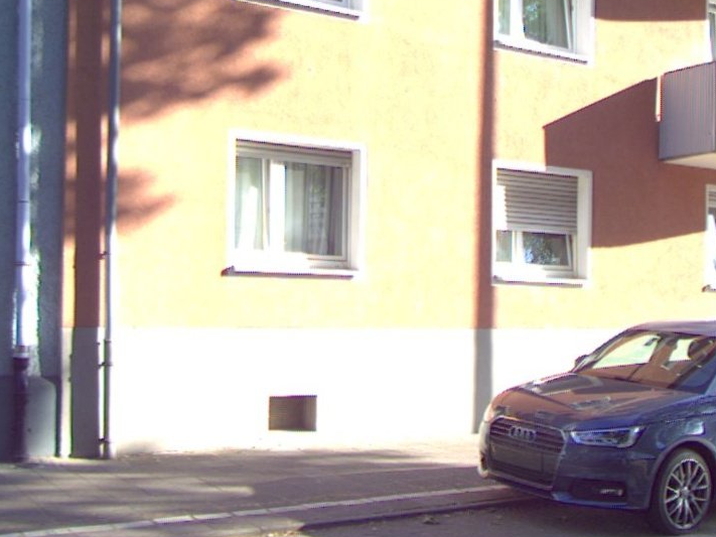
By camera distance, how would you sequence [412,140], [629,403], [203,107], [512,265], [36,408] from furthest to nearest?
[512,265] → [412,140] → [203,107] → [36,408] → [629,403]

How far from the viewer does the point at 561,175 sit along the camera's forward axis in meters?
12.6

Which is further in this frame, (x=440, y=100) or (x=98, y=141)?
(x=440, y=100)

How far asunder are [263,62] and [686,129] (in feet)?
18.8

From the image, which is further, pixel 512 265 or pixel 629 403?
pixel 512 265

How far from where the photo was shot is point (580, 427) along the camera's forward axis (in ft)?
23.0

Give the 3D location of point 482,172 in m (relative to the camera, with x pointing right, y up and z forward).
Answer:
(1.43, 1.07, 11.63)

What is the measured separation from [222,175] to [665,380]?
15.1 feet

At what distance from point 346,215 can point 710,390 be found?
454cm

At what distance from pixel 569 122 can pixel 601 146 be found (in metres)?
0.62

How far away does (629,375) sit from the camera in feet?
24.6

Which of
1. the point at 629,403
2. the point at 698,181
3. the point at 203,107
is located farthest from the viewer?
the point at 698,181

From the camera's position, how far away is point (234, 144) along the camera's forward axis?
10026 mm

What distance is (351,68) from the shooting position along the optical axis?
34.9 feet

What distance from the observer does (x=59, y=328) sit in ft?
29.0

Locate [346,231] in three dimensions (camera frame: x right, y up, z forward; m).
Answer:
(-0.13, 0.38, 10.74)

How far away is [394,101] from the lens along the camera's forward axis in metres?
10.9

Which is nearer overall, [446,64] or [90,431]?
[90,431]

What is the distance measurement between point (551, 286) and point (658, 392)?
5063 millimetres

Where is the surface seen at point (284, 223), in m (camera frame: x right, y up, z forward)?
(-0.80, 0.47, 10.66)

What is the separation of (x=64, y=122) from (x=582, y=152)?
21.5ft

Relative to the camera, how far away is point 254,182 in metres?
10.3

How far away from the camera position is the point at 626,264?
1293cm
